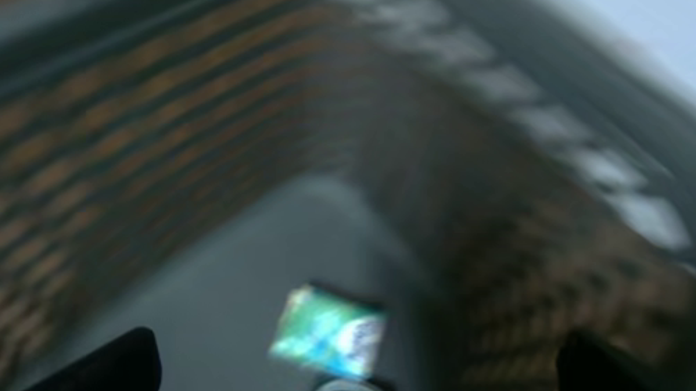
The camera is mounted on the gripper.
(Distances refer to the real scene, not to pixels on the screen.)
Give me the direct distance from the spot at 142,39 to the spot at 314,269. Roughly is fine. Answer: approx. 237 mm
What's the distance from my viewpoint to the spot at 314,269? Roughly is fine. Answer: approx. 397 mm
How far is the spot at 142,383 from where the picture was taken? Roughly is fine. Answer: approx. 92 mm
depth from camera for the spot at 390,344
Roughly is fine. Answer: approx. 377 mm
Camera-wise, the spot at 664,47 or the spot at 124,251, which is closer? Answer: the spot at 124,251
Does the spot at 142,39 lie farther from the camera than the spot at 462,151? Yes or no? Answer: no
In the actual world, the spot at 462,151 is how far from the spot at 664,47? Roughly is fine. Answer: approx. 225 mm
